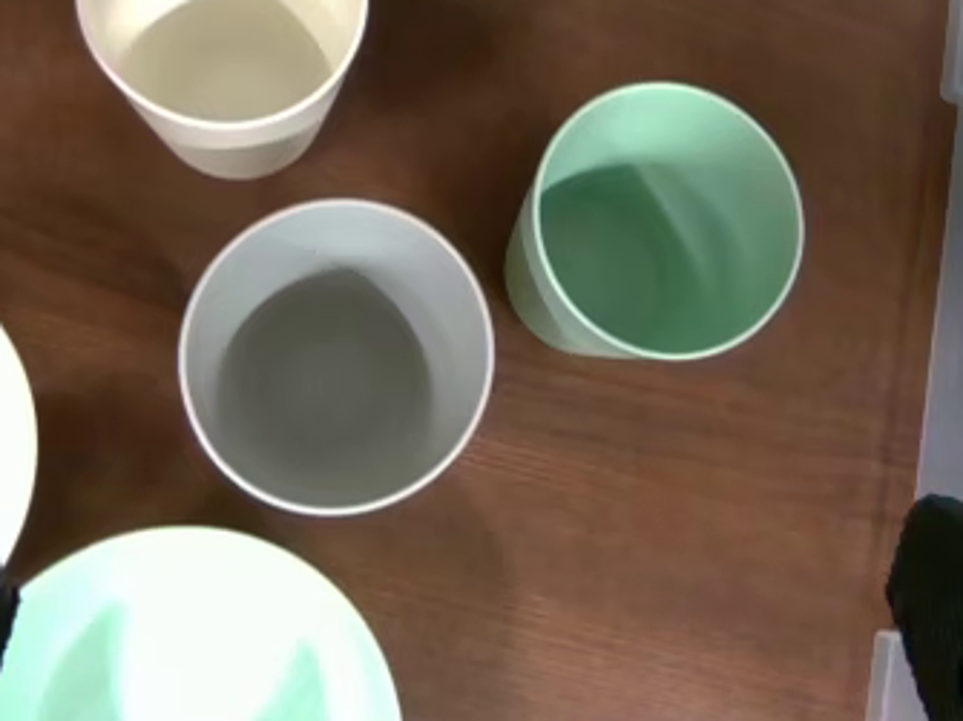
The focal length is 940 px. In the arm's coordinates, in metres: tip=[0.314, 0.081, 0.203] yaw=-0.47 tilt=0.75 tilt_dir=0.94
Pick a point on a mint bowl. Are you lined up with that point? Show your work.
Mint bowl: at (191, 639)
Spot straight below the gripper: (370, 518)
Offset right in the picture ≈ -0.048 m
Offset up in the picture ≈ -0.038 m
Picture right, in the arm's axes = (cos(yaw), sin(yaw)) = (cos(-0.47), sin(-0.47)) = (0.892, -0.453)
Picture up, in the arm's axes = (-sin(yaw), cos(yaw)) = (0.453, 0.892)
Move = offset right × picture right + offset up × picture up = -0.048 × (0.892, -0.453) + (-0.038) × (0.453, 0.892) = (-0.060, -0.012) m
Goal = tip + move = (0.314, 0.081) + (-0.060, -0.012) = (0.254, 0.069) m
Length of the move = √((-0.060)² + (-0.012)²) = 0.061 m
Lined up (within 0.02 m)? 0.061 ≥ 0.02, so no
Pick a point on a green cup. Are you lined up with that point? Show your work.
Green cup: at (659, 225)
Spot straight below the gripper: (370, 518)
Offset right in the picture ≈ 0.100 m
Offset up in the picture ≈ 0.097 m
Picture right, in the arm's axes = (cos(yaw), sin(yaw)) = (cos(-0.47), sin(-0.47)) = (0.892, -0.453)
Picture up, in the arm's axes = (-sin(yaw), cos(yaw)) = (0.453, 0.892)
Move = offset right × picture right + offset up × picture up = 0.100 × (0.892, -0.453) + 0.097 × (0.453, 0.892) = (0.133, 0.041) m
Goal = tip + move = (0.314, 0.081) + (0.133, 0.041) = (0.447, 0.122) m
Length of the move = √(0.133² + 0.041²) = 0.139 m
Lined up (within 0.02 m)? 0.139 ≥ 0.02, so no
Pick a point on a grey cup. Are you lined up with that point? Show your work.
Grey cup: at (337, 354)
Spot straight below the gripper: (370, 518)
Offset right in the picture ≈ -0.008 m
Offset up in the picture ≈ 0.050 m
Picture right, in the arm's axes = (cos(yaw), sin(yaw)) = (cos(-0.47), sin(-0.47)) = (0.892, -0.453)
Picture up, in the arm's axes = (-sin(yaw), cos(yaw)) = (0.453, 0.892)
Move = offset right × picture right + offset up × picture up = -0.008 × (0.892, -0.453) + 0.050 × (0.453, 0.892) = (0.016, 0.048) m
Goal = tip + move = (0.314, 0.081) + (0.016, 0.048) = (0.330, 0.129) m
Length of the move = √(0.016² + 0.048²) = 0.051 m
Lined up (within 0.02 m)? 0.051 ≥ 0.02, so no
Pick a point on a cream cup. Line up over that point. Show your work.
Cream cup: at (222, 15)
Spot straight below the gripper: (370, 518)
Offset right in the picture ≈ -0.053 m
Offset up in the picture ≈ 0.162 m
Picture right, in the arm's axes = (cos(yaw), sin(yaw)) = (cos(-0.47), sin(-0.47)) = (0.892, -0.453)
Picture up, in the arm's axes = (-sin(yaw), cos(yaw)) = (0.453, 0.892)
Move = offset right × picture right + offset up × picture up = -0.053 × (0.892, -0.453) + 0.162 × (0.453, 0.892) = (0.026, 0.169) m
Goal = tip + move = (0.314, 0.081) + (0.026, 0.169) = (0.340, 0.250) m
Length of the move = √(0.026² + 0.169²) = 0.171 m
Lined up before moving (within 0.02 m)? 0.171 ≥ 0.02, so no
